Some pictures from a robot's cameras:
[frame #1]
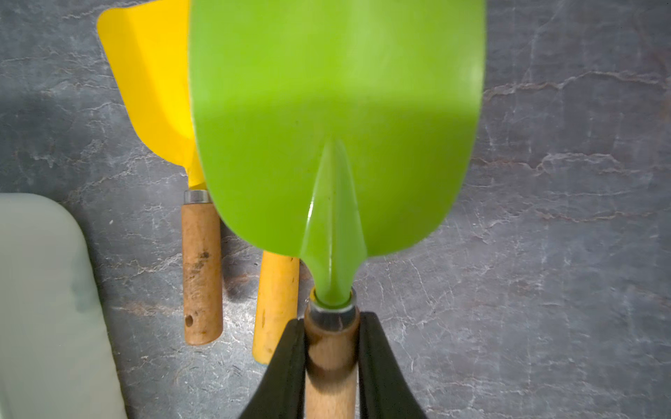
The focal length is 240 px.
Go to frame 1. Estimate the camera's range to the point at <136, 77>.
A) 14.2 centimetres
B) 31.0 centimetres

A

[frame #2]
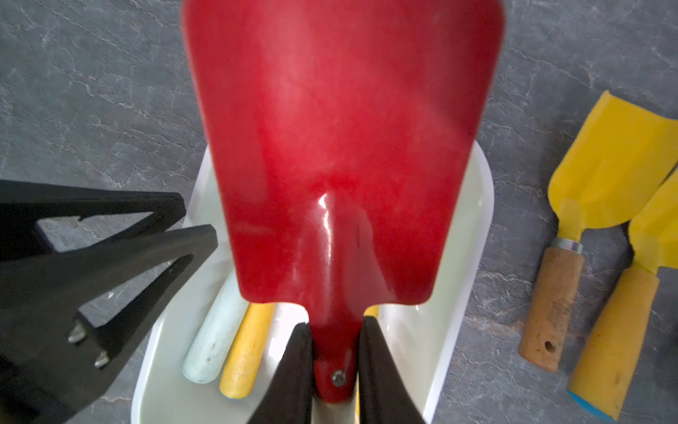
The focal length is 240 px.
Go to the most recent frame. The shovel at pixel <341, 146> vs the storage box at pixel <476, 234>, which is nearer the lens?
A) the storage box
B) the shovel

B

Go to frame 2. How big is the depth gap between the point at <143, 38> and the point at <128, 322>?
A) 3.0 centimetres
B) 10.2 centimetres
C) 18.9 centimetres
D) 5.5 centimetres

B

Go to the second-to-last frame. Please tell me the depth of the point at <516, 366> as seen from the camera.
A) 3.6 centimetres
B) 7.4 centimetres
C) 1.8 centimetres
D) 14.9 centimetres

D

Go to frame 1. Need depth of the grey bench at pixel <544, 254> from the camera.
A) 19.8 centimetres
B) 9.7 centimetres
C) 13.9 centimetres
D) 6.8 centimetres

C

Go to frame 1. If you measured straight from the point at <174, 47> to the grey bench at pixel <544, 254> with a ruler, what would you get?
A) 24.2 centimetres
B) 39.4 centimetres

A

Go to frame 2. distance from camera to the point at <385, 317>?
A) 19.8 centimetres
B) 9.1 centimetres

A

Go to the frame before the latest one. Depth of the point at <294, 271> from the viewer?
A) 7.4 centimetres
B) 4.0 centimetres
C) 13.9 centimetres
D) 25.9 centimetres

C

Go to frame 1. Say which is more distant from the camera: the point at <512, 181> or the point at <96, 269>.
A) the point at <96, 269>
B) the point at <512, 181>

A

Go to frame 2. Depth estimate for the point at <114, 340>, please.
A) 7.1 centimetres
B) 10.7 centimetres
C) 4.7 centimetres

B

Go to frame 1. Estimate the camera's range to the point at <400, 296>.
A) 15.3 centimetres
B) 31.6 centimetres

A

